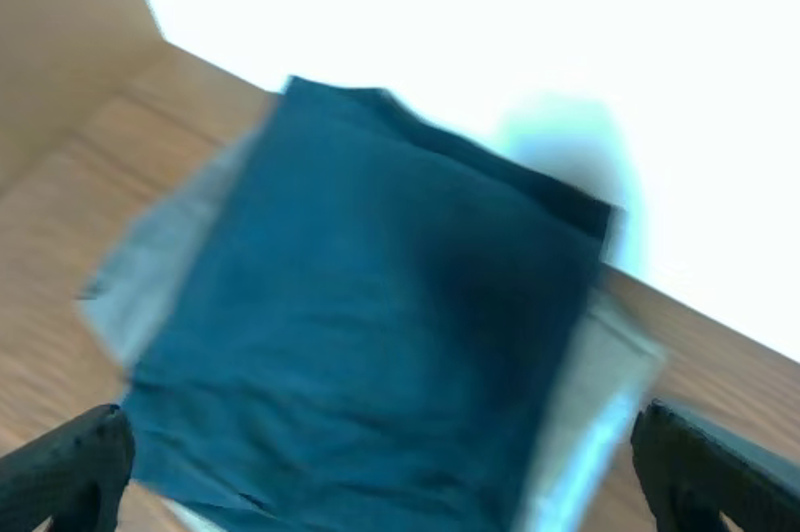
Measured sideways from the fingers, the position of the navy fabric @ (345, 369) is 2.5 centimeters to the left.
The navy fabric @ (345, 369) lies ahead of the gripper tips, along the gripper axis, by 19.6 centimeters.
